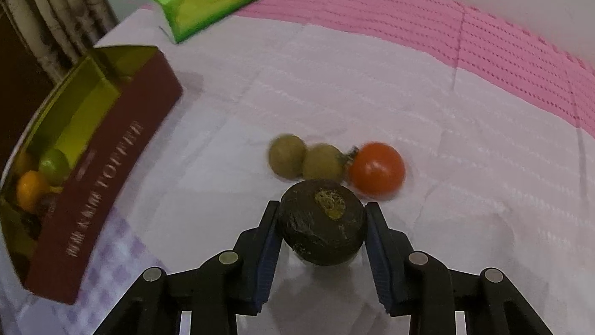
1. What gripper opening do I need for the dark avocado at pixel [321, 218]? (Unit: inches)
1.4 inches.
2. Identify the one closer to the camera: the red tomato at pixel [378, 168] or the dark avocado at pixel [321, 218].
The dark avocado.
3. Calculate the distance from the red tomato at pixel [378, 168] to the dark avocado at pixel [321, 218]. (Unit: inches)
2.0 inches.
